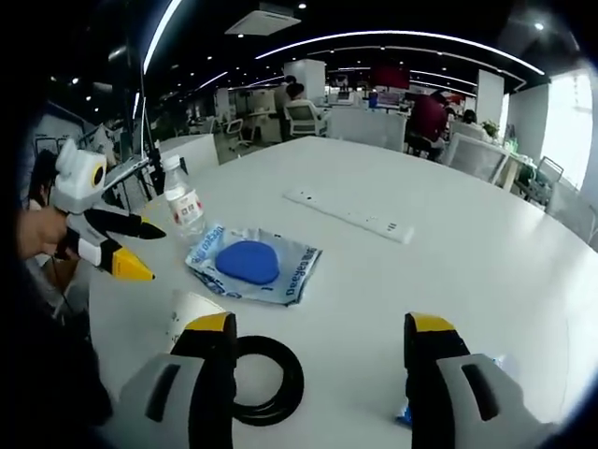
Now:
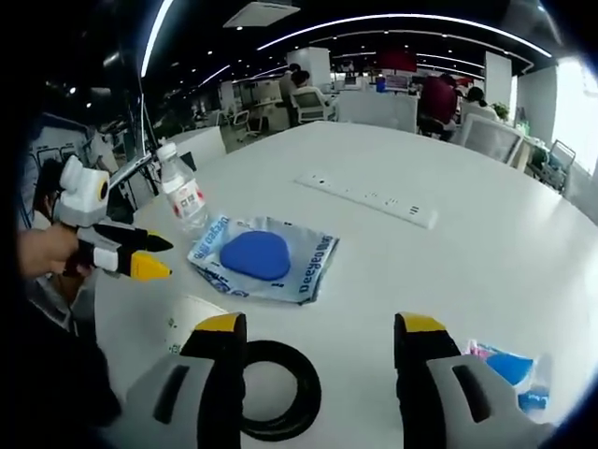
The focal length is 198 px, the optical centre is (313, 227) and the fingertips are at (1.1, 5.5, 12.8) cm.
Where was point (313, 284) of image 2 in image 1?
[298, 288]
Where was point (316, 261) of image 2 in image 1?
[301, 269]
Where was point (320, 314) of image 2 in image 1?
[305, 315]
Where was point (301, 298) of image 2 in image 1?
[287, 300]
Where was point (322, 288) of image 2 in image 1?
[306, 292]
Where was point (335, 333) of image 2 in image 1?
[317, 331]
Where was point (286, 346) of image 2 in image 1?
[274, 341]
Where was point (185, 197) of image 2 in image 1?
[186, 206]
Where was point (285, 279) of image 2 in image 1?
[274, 283]
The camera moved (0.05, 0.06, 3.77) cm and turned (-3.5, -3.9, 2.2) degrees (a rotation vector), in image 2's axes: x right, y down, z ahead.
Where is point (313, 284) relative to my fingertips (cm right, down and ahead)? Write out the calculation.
Same point in image 1: (298, 288)
Lens distortion: small
Corrected for the turn = (298, 288) rotated by (3.5, 3.9, -2.2) degrees = (314, 275)
Disparity in y = 275 - 284 = -9 px, too small to triangulate
Depth ≈ 22.4 cm
Right of the camera ≈ 0.0 cm
Down from the camera ≈ 6.6 cm
Offset = (right, down, depth) - fingertips = (0.0, 6.6, 22.4) - (1.1, 5.5, 12.8) = (-1.1, 1.1, 9.6) cm
Between the fingers? no
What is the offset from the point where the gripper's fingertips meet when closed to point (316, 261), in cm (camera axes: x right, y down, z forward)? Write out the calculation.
Same point in image 1: (301, 269)
Lens distortion: small
Corrected for the turn = (301, 269) rotated by (3.5, 3.9, -2.2) degrees = (316, 257)
Disparity in y = 257 - 261 = -4 px, too small to triangulate
Depth ≈ 25.0 cm
Right of the camera = (x - centre x) * depth / focal length = (316 - 313) * 25.0 / 198 = 0.4 cm
Down from the camera = (y - centre y) * depth / focal length = (261 - 227) * 25.0 / 198 = 4.3 cm
Offset = (right, down, depth) - fingertips = (0.4, 4.3, 25.0) - (1.1, 5.5, 12.8) = (-0.7, -1.2, 12.2) cm
Between the fingers? no
